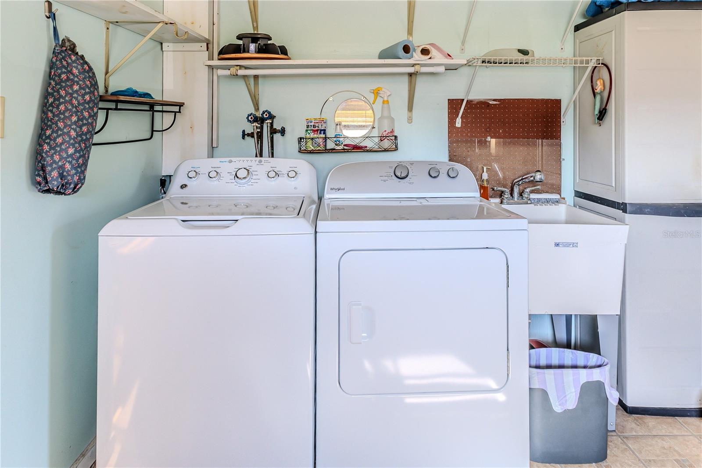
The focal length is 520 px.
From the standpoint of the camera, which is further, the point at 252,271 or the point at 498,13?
the point at 498,13

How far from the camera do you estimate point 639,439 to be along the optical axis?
219cm

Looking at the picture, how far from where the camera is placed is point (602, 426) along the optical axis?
2.01 m

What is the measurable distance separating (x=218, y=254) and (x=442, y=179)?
1.12 m

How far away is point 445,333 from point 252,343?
25.7 inches

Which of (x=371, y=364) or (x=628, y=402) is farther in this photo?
(x=628, y=402)

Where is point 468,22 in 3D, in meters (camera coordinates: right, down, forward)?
(0.59, -1.05, 2.57)

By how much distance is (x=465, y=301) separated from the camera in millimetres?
1759

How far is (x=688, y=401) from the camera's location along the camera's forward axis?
2348 mm

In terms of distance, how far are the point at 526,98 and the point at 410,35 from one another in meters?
0.70

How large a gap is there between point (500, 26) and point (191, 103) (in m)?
1.65

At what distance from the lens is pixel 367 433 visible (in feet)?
5.79

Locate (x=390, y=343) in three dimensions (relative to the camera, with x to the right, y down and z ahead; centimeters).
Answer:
(13, 37, 174)

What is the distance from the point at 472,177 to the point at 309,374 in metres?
1.19

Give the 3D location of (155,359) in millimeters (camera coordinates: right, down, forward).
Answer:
(-649, 417, 1711)

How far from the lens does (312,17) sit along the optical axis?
8.82ft

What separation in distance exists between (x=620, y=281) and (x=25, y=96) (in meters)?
2.28

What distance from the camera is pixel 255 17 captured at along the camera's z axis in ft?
8.68

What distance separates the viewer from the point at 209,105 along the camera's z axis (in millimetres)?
2664

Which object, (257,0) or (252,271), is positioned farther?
(257,0)

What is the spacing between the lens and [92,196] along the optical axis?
78.7 inches
